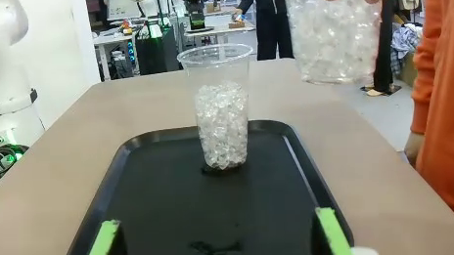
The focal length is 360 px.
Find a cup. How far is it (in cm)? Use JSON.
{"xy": [217, 68], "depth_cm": 39.6}
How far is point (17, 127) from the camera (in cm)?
82.7
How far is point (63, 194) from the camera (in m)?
0.434
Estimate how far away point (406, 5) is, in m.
3.455
